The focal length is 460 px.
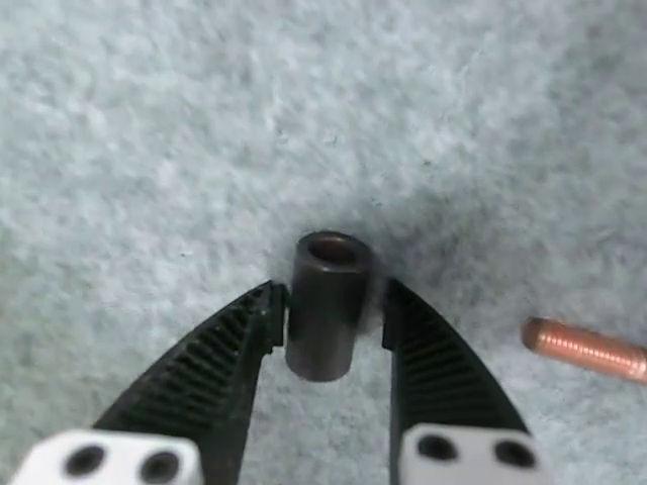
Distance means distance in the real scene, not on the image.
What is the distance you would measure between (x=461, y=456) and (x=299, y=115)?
0.252ft

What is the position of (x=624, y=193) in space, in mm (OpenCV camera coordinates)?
(75, -11, 112)

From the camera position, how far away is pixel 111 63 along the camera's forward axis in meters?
0.105

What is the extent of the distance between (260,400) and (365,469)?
5.2 cm

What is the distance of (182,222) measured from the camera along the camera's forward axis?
12.3 cm

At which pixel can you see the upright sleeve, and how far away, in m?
(326, 303), 0.116 m

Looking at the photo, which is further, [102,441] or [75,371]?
[75,371]

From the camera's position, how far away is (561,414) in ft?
0.480

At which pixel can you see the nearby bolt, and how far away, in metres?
[584, 348], 0.125 metres

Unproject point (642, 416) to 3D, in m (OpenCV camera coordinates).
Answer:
(0.102, 0.056, 0.143)

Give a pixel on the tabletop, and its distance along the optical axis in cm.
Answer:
[152, 121], 11.0 cm

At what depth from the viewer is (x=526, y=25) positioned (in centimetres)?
9.6

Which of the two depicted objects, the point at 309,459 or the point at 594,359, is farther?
the point at 309,459

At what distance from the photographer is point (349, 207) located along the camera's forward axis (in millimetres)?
119

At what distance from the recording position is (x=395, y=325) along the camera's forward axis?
0.375 feet

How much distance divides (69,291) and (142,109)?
6.1cm

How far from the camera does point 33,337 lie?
143 mm

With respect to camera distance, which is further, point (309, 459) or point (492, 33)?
point (309, 459)

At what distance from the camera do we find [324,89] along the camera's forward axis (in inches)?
4.08

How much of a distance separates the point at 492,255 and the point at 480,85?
0.147 feet
